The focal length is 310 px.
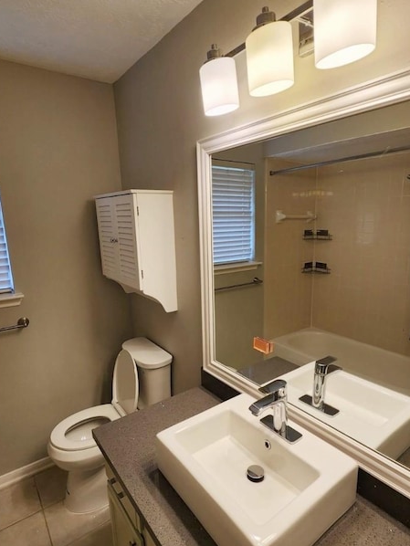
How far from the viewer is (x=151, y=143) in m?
1.73

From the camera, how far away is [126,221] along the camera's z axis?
5.30ft

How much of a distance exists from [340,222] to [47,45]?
63.7 inches

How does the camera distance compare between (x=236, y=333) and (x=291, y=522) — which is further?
(x=236, y=333)

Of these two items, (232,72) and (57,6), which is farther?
(57,6)

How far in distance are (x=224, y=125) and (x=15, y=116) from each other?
1275mm

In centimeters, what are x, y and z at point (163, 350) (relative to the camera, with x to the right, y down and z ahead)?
(-24, 47, 189)

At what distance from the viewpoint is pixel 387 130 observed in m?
0.83

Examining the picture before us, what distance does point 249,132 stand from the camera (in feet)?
3.68

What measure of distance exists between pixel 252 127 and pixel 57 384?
6.37 ft

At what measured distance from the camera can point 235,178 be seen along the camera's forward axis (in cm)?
133

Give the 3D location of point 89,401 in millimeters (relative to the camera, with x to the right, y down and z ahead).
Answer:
(-807, 906, 2220)

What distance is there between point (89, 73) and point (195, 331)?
1.62 meters

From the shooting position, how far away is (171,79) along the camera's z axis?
1489 mm

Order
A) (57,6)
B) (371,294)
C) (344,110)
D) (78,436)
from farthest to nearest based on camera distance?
(78,436) > (57,6) > (371,294) > (344,110)

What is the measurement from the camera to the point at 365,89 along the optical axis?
30.7 inches

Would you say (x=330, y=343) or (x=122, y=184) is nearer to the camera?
(x=330, y=343)

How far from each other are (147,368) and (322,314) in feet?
3.45

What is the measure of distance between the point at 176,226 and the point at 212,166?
14.6 inches

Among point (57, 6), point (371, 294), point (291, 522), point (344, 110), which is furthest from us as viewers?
point (57, 6)

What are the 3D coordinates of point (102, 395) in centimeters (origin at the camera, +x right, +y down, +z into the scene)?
(-73, 90, 229)

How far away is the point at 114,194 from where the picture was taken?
1.69m

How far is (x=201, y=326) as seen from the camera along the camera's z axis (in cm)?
152
